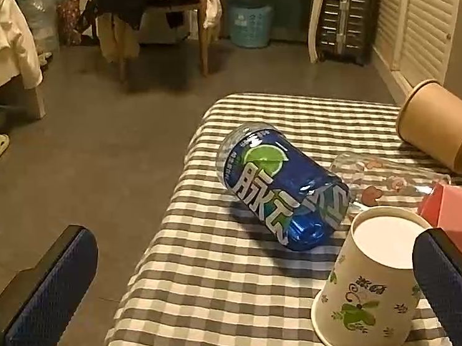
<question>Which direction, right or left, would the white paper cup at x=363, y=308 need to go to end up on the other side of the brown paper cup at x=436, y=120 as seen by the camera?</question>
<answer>right</answer>
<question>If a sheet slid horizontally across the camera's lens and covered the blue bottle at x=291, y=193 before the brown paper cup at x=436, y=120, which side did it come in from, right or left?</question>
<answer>left</answer>
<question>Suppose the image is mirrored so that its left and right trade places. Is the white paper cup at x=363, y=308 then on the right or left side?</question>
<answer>left</answer>
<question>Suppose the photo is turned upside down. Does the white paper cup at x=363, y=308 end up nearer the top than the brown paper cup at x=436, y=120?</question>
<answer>yes</answer>
